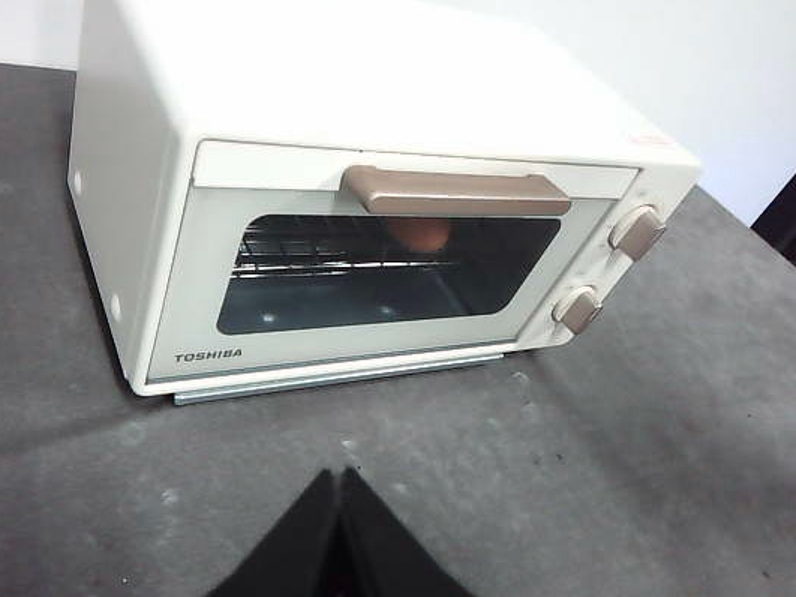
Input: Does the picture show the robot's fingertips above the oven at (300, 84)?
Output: No
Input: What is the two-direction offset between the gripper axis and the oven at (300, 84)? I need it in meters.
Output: Left by 0.021 m, up by 0.064 m
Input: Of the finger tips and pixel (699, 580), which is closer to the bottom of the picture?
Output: Pixel (699, 580)
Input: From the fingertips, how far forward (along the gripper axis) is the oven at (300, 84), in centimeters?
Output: 25.5 cm
